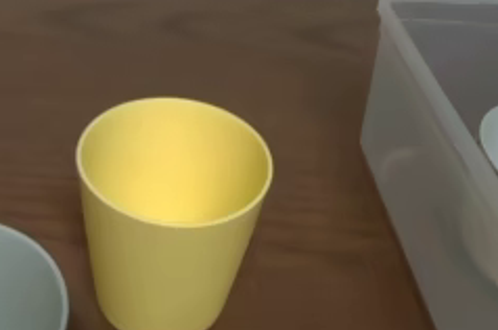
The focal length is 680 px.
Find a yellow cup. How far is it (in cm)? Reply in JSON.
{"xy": [174, 161], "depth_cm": 30.2}
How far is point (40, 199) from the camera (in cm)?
35.3
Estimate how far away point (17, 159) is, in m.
0.377
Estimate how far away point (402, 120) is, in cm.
34.0
